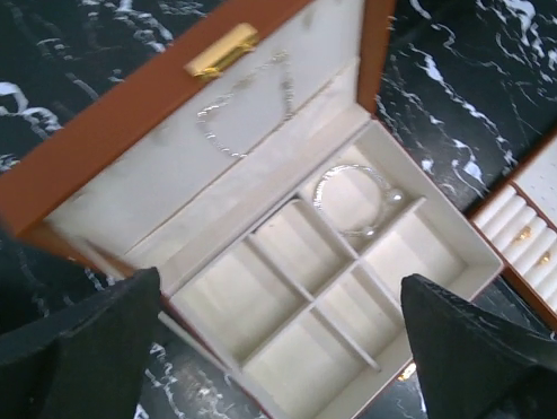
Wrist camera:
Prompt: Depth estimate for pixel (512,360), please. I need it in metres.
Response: 0.076 m

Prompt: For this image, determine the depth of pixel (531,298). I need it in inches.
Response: 16.1 in

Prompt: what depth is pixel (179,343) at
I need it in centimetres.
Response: 38.9 cm

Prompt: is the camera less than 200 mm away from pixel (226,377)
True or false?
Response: false

